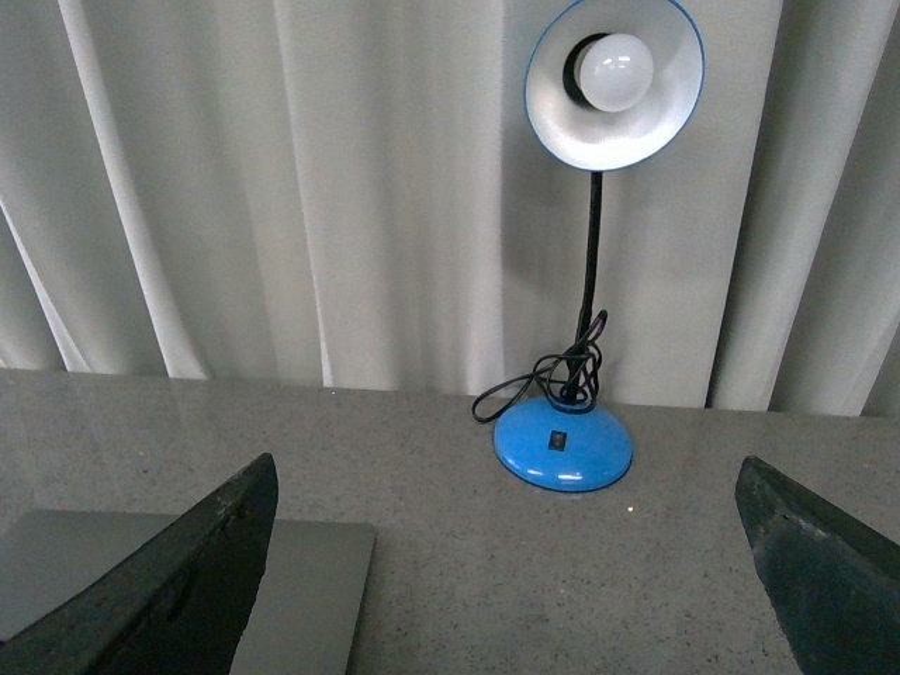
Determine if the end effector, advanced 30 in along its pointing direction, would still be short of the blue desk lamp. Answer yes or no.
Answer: no
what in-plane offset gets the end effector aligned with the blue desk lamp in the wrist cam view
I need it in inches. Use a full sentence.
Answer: You point straight at the blue desk lamp after moving 3.9 in to the right and 1.5 in up.
